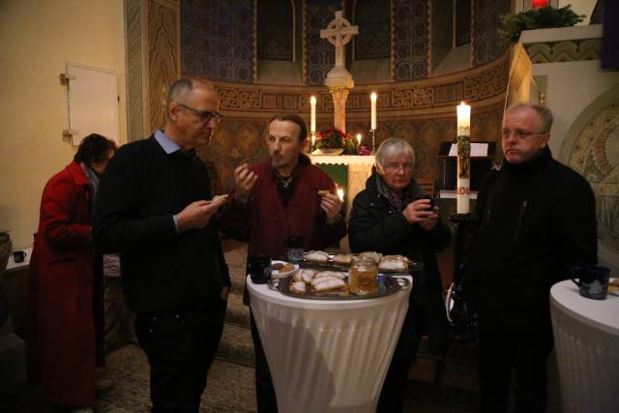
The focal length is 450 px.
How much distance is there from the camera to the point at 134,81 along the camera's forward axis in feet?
18.0

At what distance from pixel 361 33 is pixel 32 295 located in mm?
7188

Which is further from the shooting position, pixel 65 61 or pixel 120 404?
pixel 65 61

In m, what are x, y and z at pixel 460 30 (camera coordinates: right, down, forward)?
(2.46, -2.87, 7.27)

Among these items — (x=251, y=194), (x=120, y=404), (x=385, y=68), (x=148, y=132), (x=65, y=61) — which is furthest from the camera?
(x=385, y=68)

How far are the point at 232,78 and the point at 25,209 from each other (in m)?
4.41

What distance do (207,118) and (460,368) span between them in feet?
7.65

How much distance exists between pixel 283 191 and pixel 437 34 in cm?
632

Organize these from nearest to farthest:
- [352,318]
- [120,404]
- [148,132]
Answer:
[352,318], [120,404], [148,132]

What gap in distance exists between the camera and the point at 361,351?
1577 millimetres

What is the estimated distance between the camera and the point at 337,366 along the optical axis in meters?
1.58

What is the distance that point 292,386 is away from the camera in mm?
1642

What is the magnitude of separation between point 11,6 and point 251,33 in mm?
4481

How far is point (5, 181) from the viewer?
401cm

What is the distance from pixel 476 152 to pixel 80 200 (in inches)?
170

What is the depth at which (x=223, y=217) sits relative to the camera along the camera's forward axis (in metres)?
2.09

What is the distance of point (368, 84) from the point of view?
7801mm

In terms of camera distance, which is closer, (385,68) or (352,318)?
(352,318)

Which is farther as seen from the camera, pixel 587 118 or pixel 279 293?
pixel 587 118

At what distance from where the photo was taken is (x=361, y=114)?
26.1 ft

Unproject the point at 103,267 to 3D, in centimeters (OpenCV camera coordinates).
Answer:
(-131, 39, 283)

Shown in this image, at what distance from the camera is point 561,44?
239 centimetres

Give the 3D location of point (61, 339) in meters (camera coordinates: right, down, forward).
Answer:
(-1.36, 0.73, 2.44)
